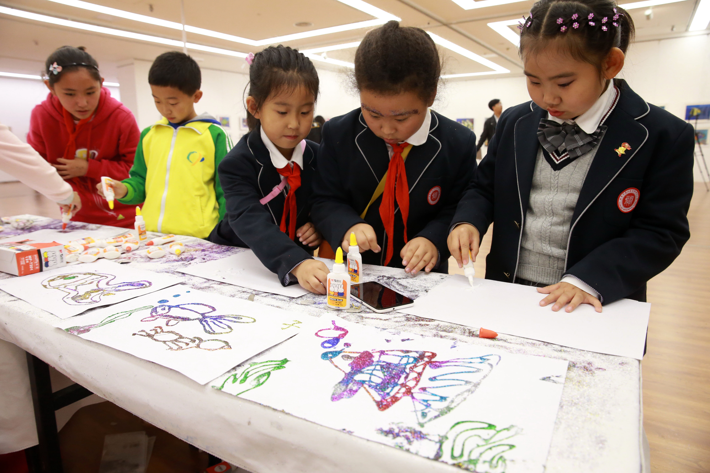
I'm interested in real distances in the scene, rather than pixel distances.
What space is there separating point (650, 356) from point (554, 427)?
1.90 metres

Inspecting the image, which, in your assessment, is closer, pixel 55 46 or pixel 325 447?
pixel 325 447

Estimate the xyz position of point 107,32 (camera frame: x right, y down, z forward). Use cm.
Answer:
(-347, -286, 605)

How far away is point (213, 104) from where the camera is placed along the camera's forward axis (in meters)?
9.20

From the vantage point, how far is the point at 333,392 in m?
0.55

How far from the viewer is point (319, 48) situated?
7336mm

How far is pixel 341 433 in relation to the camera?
478 mm

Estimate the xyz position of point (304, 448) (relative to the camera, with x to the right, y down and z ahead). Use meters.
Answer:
(-0.06, 0.25, 0.50)

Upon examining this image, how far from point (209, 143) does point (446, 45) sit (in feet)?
21.3

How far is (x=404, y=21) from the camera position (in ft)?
18.8

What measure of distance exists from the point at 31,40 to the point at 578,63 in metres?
8.06

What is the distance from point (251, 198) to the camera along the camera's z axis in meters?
1.17

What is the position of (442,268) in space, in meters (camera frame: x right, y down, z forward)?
(0.26, 0.10, 1.30)

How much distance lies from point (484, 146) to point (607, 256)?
861 cm

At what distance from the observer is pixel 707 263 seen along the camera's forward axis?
342 centimetres

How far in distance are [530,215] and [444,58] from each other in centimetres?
47

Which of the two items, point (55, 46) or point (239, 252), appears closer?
point (239, 252)

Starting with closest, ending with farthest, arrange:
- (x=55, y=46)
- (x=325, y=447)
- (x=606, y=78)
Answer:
(x=325, y=447) → (x=606, y=78) → (x=55, y=46)

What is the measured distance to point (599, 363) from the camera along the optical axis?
618mm

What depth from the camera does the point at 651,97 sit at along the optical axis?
26.1 feet

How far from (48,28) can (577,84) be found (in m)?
7.10

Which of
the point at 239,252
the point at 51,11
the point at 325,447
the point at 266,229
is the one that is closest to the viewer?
the point at 325,447
